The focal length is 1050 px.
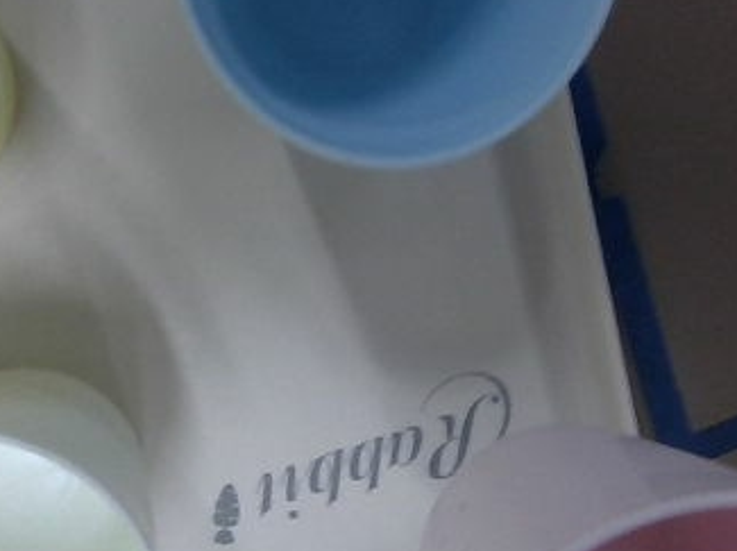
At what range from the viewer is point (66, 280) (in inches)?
10.26

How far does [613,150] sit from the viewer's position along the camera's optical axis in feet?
0.916

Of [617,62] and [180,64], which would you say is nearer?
[180,64]

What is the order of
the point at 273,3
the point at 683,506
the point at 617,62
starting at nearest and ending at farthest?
1. the point at 683,506
2. the point at 273,3
3. the point at 617,62

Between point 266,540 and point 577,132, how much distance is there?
0.136 metres

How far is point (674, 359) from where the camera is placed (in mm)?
294

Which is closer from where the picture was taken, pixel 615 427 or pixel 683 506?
pixel 683 506

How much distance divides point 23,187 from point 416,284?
10.1cm

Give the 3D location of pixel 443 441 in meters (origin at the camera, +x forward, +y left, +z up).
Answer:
(0.285, -0.020, -0.045)

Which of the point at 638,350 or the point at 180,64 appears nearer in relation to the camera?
the point at 180,64

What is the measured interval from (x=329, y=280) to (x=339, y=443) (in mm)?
45

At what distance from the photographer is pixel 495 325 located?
280 mm

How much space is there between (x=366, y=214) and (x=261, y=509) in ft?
0.277

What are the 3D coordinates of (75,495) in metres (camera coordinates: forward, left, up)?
(0.269, 0.076, -0.057)

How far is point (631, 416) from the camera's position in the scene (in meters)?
0.284

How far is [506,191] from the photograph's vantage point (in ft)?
0.896

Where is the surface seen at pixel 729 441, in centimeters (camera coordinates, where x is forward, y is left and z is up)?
(30.1, -10.3, -4.8)

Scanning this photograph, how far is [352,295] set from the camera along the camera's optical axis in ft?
0.894

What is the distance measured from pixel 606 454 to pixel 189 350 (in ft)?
0.394

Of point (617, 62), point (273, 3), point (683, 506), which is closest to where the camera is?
point (683, 506)

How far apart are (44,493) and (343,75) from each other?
0.130 metres

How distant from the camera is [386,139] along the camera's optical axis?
197 millimetres

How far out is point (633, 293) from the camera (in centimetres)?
28.8
